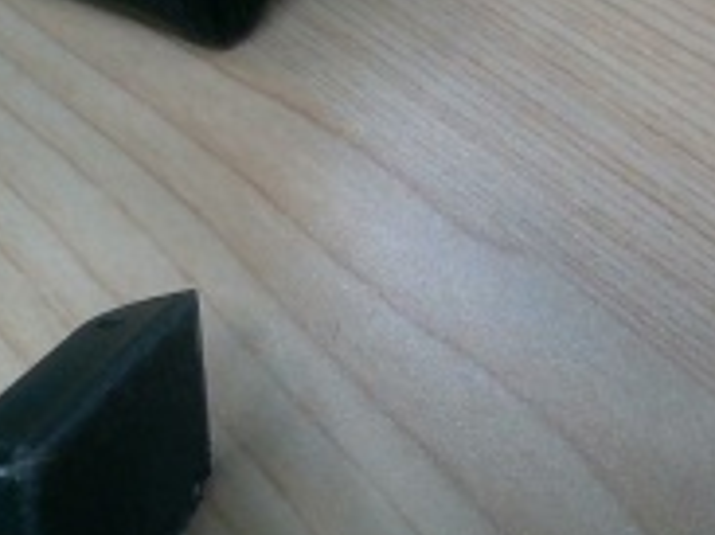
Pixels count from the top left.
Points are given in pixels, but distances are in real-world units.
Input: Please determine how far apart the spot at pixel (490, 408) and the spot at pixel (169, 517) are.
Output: Approximately 4.0 centimeters.
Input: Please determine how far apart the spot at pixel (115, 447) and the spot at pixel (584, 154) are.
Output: Approximately 7.8 centimeters.
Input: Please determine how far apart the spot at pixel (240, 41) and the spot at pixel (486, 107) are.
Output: Approximately 4.0 centimeters.
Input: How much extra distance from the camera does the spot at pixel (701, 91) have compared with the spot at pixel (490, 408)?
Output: Estimated 2.2 centimeters.
